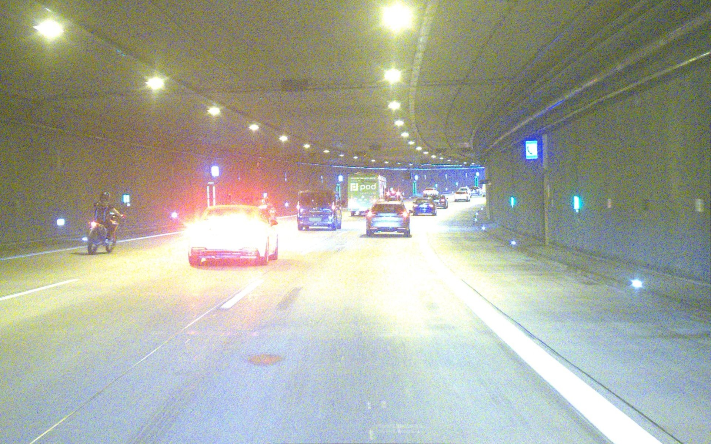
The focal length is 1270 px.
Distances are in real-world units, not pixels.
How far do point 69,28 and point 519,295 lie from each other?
9.90 metres

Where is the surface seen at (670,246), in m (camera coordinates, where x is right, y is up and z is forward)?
(5.80, -0.52, 23.17)

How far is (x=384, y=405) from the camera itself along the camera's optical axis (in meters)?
9.32

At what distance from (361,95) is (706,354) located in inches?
1248

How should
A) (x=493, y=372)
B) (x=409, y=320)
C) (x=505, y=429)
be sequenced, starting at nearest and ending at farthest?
(x=505, y=429)
(x=493, y=372)
(x=409, y=320)

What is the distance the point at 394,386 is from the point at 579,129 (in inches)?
983

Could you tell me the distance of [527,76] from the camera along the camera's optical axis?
125 feet

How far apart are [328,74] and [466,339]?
22963mm

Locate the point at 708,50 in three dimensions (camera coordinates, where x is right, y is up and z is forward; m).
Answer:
(5.64, 2.64, 20.12)

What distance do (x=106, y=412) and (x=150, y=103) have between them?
119ft

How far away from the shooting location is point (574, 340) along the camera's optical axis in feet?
46.1

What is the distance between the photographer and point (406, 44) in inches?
1164

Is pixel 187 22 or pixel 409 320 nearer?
pixel 409 320

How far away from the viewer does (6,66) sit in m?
31.8

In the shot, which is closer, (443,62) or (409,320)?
(409,320)

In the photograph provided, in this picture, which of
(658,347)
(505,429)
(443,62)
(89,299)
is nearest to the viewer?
(505,429)

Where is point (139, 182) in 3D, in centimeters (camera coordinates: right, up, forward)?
(-902, 149, 5353)

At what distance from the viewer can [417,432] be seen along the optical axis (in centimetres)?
828

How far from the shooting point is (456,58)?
33.0m

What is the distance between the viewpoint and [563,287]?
2258 cm

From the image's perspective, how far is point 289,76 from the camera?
36.5 m

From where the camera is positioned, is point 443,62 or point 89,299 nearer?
point 89,299

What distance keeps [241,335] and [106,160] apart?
35.0m
